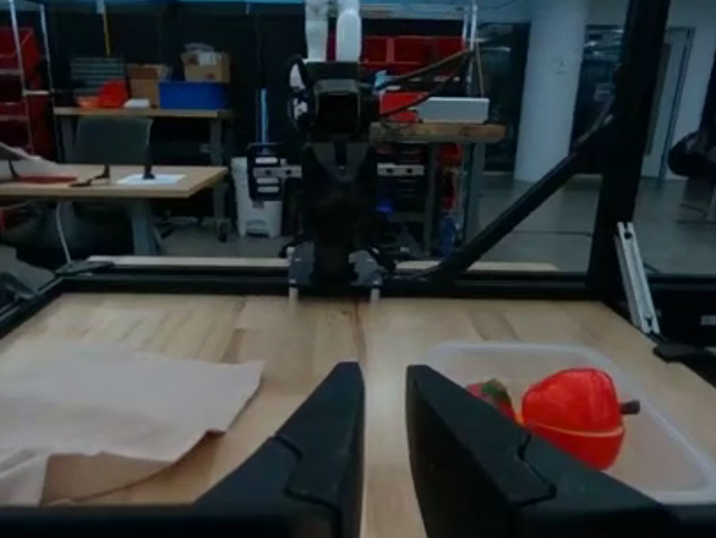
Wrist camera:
The beige cloth at 89,415 is positioned to the gripper's left.
To be level with the beige cloth at 89,415, the gripper must still advance 29.0 centimetres.
